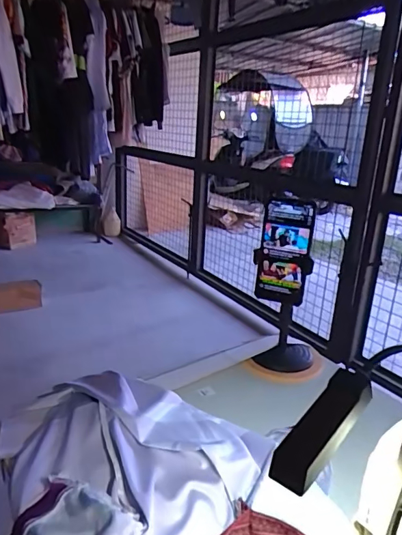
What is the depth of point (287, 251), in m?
0.692
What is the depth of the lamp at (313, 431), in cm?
26.2
